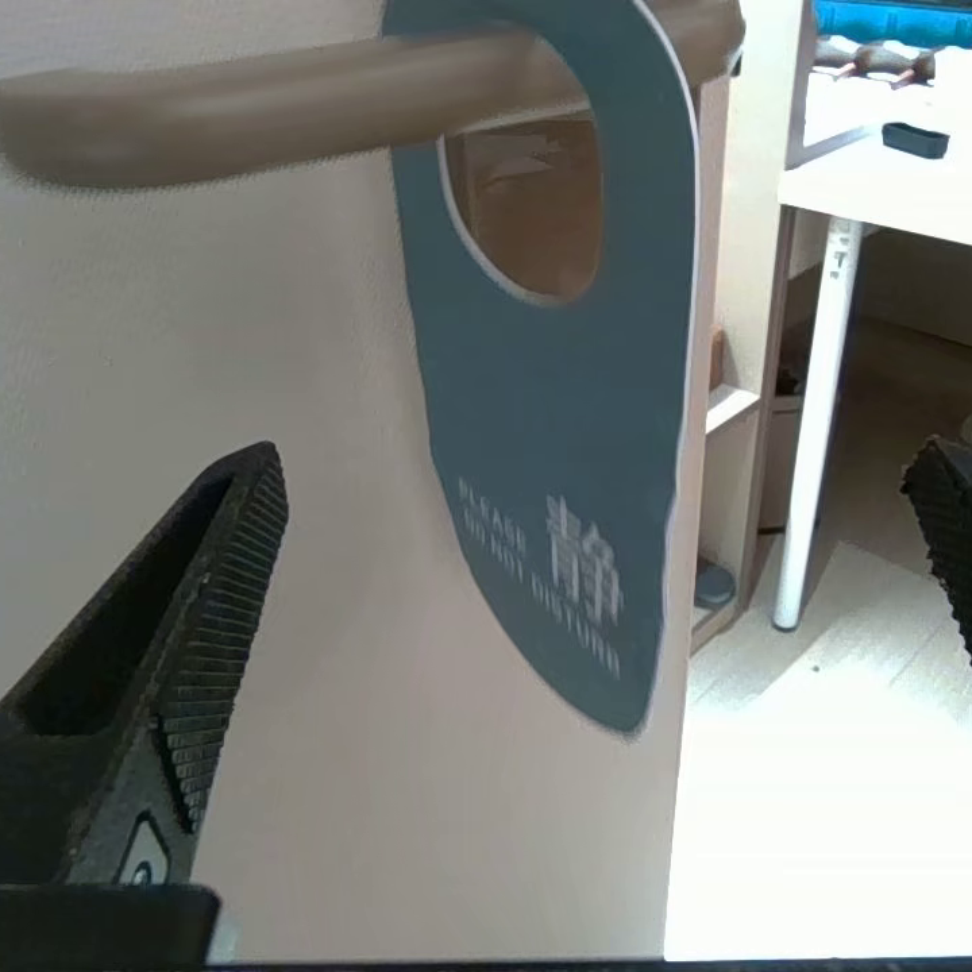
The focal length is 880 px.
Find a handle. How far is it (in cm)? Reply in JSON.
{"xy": [240, 114], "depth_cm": 13.0}
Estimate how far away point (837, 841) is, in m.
1.146
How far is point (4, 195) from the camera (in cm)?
17.8
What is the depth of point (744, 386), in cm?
122.9
